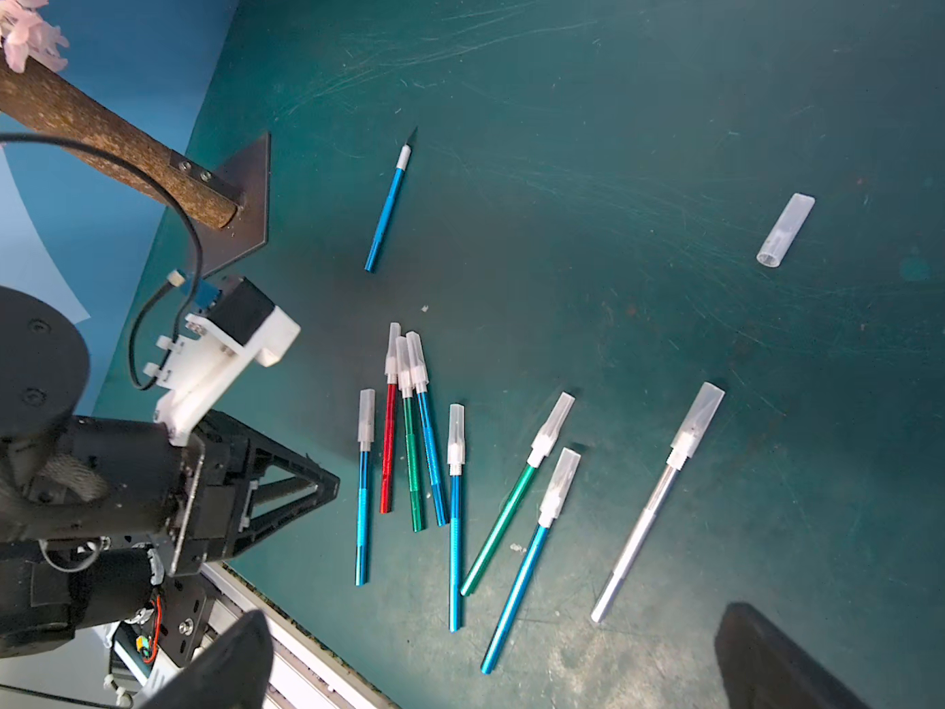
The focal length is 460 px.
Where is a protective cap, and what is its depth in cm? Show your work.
Position in the image: (568, 460)
Edge pixels: (543, 525), (573, 451)
Size in pixels = sqrt((573 - 543)**2 + (525 - 451)**2) = 80 px
Actual size ~ 4.8 cm
Distance from the camera = focal length * actual size / size in pixels = 460 * 4.8 / 80 = 27.6 cm
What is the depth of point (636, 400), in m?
0.287
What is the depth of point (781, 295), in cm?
26.1
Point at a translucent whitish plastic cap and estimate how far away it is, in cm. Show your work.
Position in the image: (705, 406)
Edge pixels: (673, 467), (715, 386)
Size in pixels = sqrt((715 - 673)**2 + (467 - 386)**2) = 91 px
Actual size ~ 5.0 cm
Distance from the camera = focal length * actual size / size in pixels = 460 * 5.0 / 91 = 25.3 cm
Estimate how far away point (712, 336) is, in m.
0.274
